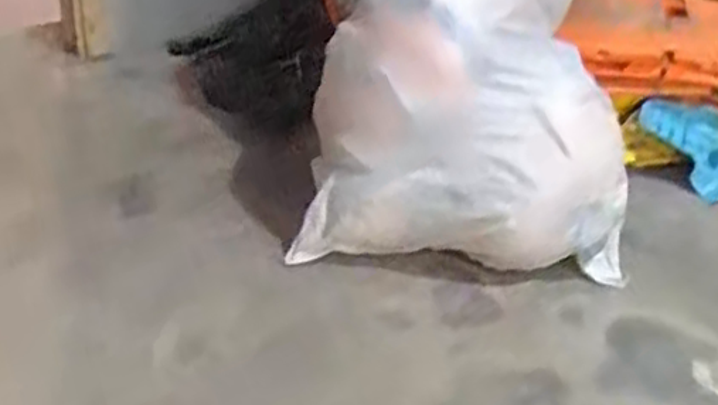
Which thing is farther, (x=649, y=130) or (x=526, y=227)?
(x=649, y=130)

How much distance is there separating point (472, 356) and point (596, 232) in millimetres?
276

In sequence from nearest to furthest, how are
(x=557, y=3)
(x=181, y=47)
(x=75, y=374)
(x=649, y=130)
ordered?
(x=75, y=374)
(x=557, y=3)
(x=649, y=130)
(x=181, y=47)

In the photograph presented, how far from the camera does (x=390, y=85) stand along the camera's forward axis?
3.866 feet

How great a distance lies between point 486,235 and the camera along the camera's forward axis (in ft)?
4.361

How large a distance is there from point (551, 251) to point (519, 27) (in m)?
0.363

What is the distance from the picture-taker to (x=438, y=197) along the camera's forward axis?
49.89 inches

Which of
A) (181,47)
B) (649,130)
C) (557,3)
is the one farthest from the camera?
(181,47)

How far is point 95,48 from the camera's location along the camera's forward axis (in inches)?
69.24

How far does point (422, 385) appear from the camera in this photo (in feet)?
3.945

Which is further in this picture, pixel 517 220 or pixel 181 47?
pixel 181 47

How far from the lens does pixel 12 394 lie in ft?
3.929

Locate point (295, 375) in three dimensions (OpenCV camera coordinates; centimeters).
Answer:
(-8.8, 23.9, 121.7)

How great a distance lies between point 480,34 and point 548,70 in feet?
0.455

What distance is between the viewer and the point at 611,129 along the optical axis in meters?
1.290

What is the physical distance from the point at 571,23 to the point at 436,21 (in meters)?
0.415

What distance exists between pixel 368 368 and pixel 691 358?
1.544 ft

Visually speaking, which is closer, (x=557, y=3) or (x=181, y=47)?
(x=557, y=3)

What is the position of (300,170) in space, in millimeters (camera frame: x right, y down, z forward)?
(-98, -54, 1482)

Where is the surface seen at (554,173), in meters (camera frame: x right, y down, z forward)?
(0.282, -0.042, 1.267)

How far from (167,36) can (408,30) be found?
82.5 centimetres

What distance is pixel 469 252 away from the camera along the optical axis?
4.435ft

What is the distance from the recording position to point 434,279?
4.454 ft
